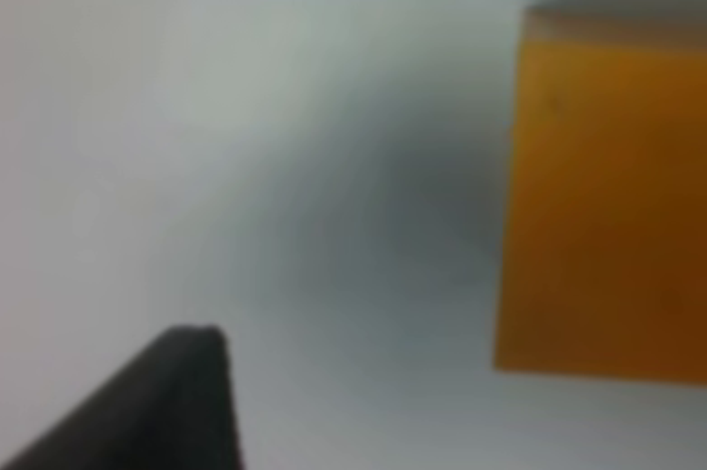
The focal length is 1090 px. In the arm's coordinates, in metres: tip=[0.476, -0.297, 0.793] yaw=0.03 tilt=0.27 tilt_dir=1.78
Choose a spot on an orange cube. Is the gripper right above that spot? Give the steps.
Orange cube: at (675, 210)
Going straight down, the gripper lands at: (541, 342)
Offset right in the image ≈ 0.016 m
Offset up in the image ≈ 0.017 m
Image right, in the arm's axes = (cos(yaw), sin(yaw)) = (cos(0.03), sin(0.03)) = (1.000, 0.030)
Image up, in the arm's axes = (-sin(yaw), cos(yaw)) = (-0.030, 1.000)
Move = offset right * image right + offset up * image up = 0.016 * (1.000, 0.030) + 0.017 * (-0.030, 1.000) = (0.015, 0.017) m
Target = tip + move = (0.476, -0.297) + (0.015, 0.017) = (0.491, -0.280) m
Distance to move = sqrt(0.015^2 + 0.017^2) = 0.023 m
Lined up (within 0.02 m)? 0.023 >= 0.02, so no
